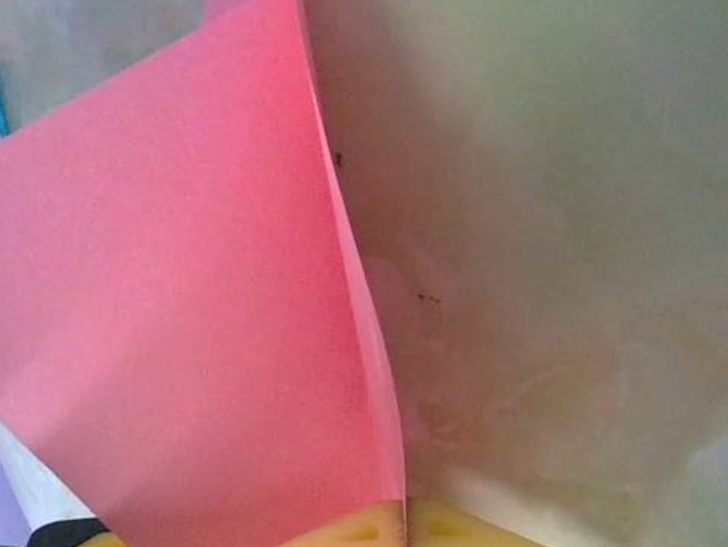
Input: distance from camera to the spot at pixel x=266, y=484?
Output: 108 mm or so.
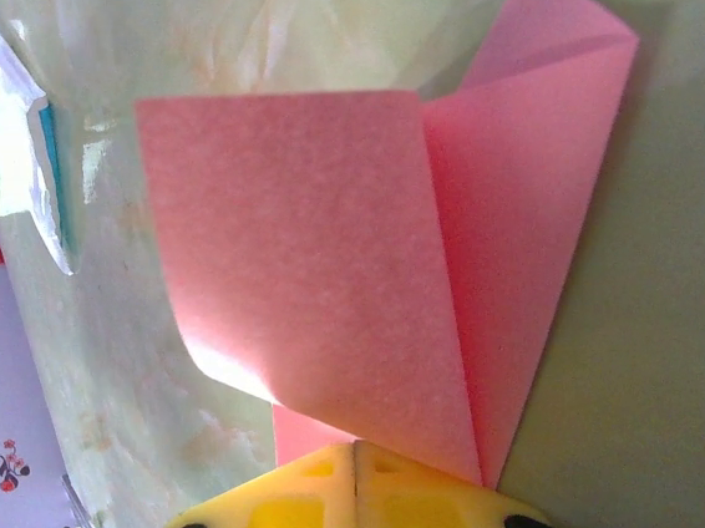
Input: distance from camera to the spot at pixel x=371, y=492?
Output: 70 mm or so.
